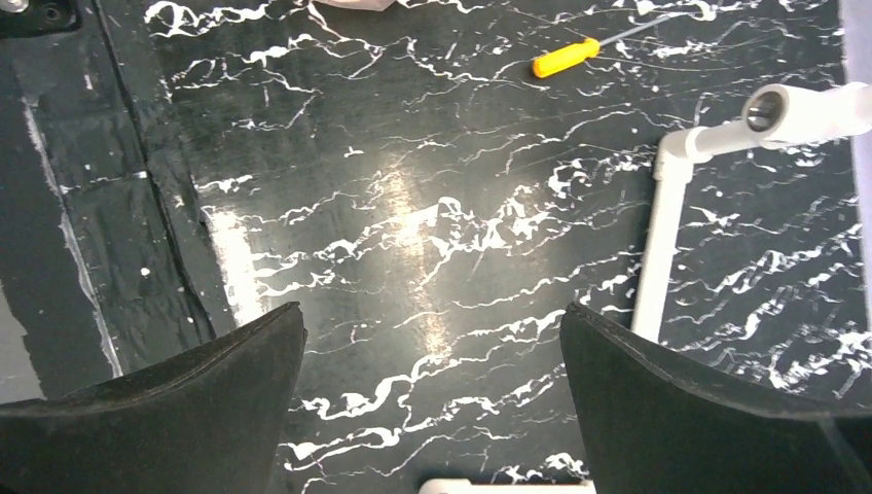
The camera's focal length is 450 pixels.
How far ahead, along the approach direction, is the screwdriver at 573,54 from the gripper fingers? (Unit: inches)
12.6
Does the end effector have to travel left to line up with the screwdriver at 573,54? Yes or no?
No.
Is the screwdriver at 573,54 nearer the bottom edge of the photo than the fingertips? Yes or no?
No.
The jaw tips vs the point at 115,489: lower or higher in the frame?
Higher.
